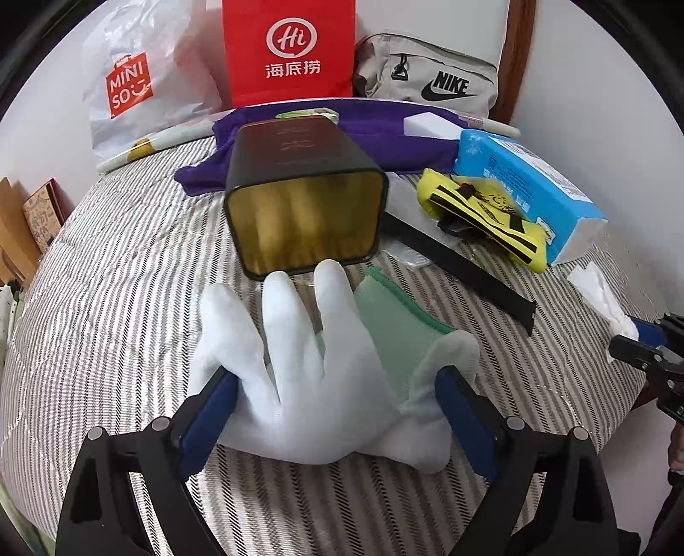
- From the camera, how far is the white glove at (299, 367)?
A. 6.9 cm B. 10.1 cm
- B
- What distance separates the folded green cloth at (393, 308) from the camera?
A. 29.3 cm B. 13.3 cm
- B
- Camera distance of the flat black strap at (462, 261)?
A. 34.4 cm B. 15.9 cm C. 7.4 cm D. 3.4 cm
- B
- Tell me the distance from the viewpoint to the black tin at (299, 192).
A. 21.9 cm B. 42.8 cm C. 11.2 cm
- C
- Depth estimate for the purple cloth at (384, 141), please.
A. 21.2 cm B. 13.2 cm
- A
